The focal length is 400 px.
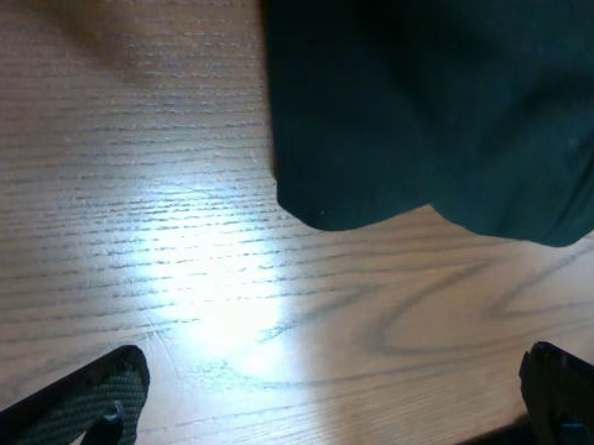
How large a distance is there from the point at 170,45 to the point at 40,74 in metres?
0.045

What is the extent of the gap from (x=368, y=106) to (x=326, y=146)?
25 mm

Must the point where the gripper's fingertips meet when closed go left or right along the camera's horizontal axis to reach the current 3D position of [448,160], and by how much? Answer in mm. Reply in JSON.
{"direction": "right", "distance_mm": 64}

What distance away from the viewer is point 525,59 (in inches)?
6.59

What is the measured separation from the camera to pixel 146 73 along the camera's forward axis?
0.155m

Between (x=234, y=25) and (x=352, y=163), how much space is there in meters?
0.073

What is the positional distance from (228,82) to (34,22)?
6.4cm

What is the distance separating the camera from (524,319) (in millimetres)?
290

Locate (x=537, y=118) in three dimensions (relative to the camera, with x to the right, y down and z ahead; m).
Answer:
(0.115, -0.050, 0.181)

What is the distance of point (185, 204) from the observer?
181 millimetres

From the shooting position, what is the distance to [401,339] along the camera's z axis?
26.1 centimetres

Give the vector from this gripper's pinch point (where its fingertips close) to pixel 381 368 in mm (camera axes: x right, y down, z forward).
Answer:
(49, 66, 174)

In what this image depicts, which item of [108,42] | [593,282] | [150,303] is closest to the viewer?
[108,42]

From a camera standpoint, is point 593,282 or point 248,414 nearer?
point 248,414

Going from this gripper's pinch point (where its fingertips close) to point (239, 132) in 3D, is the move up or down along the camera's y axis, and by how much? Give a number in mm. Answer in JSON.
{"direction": "up", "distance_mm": 72}

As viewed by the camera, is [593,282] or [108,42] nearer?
[108,42]

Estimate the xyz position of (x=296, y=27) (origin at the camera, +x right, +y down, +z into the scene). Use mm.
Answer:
(0, -76, 158)

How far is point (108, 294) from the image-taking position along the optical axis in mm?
191

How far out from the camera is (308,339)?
238mm

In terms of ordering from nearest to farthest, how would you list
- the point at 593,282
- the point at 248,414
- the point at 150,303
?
the point at 150,303 → the point at 248,414 → the point at 593,282

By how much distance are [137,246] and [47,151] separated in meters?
0.051

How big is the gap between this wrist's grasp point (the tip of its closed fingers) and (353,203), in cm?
11.0

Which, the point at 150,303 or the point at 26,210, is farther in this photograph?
the point at 150,303

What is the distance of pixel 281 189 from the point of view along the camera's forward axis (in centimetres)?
18.9

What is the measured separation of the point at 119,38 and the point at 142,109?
2.5cm

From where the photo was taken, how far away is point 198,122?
16.7cm

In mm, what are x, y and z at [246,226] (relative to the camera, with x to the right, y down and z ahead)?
(-23, 2, 194)
